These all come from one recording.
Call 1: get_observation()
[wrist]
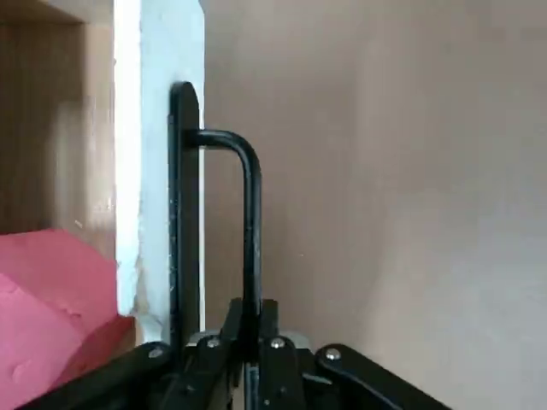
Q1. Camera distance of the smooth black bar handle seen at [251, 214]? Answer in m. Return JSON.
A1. {"result_m": 0.137}

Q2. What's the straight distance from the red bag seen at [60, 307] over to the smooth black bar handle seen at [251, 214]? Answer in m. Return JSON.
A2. {"result_m": 0.094}

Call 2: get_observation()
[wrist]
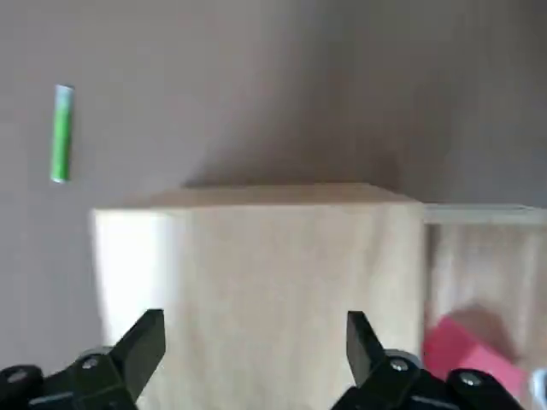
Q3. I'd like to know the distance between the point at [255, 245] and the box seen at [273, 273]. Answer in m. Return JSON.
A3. {"result_m": 0.028}

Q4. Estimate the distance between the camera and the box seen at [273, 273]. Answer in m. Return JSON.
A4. {"result_m": 0.269}

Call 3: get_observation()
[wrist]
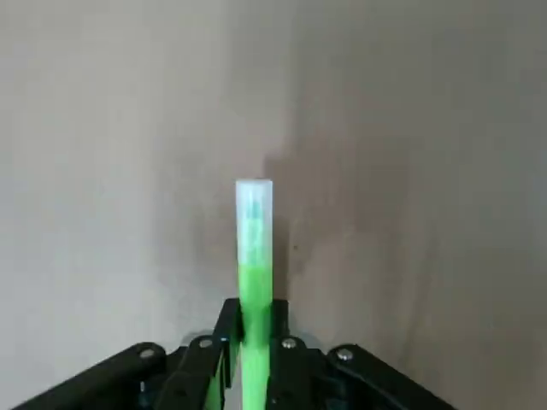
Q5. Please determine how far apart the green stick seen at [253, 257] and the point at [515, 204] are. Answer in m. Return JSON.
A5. {"result_m": 0.152}

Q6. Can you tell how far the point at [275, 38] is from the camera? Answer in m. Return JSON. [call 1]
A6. {"result_m": 0.299}

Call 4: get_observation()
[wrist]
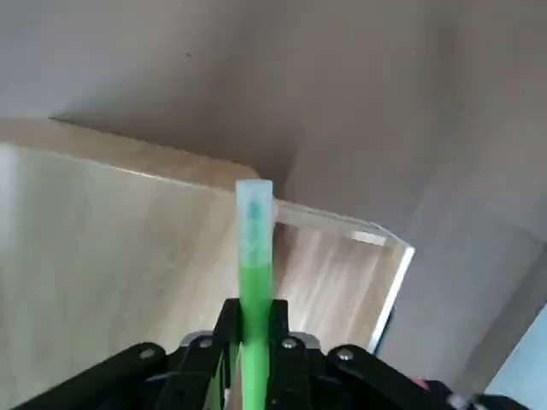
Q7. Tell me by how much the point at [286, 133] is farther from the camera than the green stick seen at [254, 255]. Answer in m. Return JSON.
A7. {"result_m": 0.313}

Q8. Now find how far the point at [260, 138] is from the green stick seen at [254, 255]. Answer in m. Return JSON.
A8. {"result_m": 0.330}

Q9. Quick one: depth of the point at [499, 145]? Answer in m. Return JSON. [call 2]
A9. {"result_m": 0.446}

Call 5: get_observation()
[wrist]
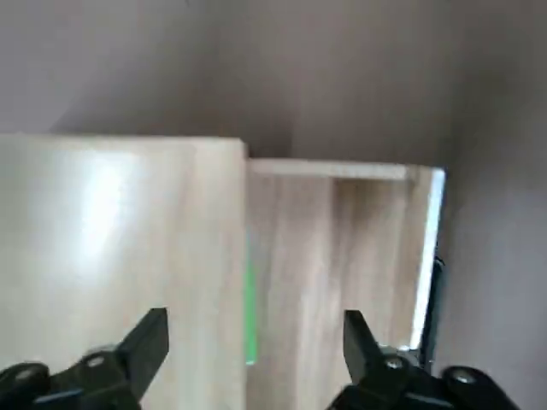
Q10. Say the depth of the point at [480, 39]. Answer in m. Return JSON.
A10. {"result_m": 0.406}

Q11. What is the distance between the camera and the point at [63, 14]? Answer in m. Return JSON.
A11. {"result_m": 0.383}

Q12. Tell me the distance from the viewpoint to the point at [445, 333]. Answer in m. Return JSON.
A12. {"result_m": 0.466}

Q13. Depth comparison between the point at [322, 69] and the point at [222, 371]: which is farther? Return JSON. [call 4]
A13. {"result": "point at [322, 69]"}

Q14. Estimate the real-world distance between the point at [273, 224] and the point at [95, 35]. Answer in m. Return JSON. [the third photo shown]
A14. {"result_m": 0.139}

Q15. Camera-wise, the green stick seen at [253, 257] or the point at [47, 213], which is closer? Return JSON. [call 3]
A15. {"result": "green stick seen at [253, 257]"}

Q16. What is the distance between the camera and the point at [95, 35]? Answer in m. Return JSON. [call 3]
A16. {"result_m": 0.174}

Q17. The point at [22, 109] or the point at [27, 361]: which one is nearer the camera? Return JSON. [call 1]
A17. {"result": "point at [27, 361]"}

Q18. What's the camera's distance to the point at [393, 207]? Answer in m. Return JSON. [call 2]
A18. {"result_m": 0.258}

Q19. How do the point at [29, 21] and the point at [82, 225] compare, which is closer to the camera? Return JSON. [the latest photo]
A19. {"result": "point at [82, 225]"}

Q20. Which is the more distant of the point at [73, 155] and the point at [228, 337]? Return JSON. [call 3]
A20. {"result": "point at [73, 155]"}

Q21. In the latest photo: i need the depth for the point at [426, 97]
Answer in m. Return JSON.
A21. {"result_m": 0.415}

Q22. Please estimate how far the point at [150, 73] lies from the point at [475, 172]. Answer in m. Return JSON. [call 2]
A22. {"result_m": 0.465}

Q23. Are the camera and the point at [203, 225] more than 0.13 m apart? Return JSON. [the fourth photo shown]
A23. {"result": true}

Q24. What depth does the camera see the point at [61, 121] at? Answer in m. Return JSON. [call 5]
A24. {"result_m": 0.402}

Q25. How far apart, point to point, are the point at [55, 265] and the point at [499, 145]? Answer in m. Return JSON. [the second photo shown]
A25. {"result_m": 0.660}

